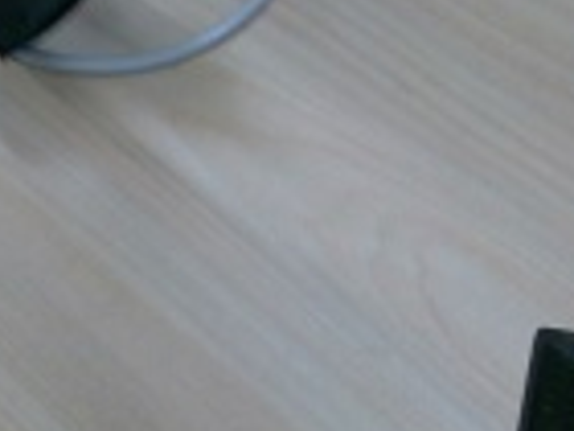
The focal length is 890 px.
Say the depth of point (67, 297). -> Around 0.263 m.
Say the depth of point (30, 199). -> Around 0.274 m.
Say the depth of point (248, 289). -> Around 0.273 m.
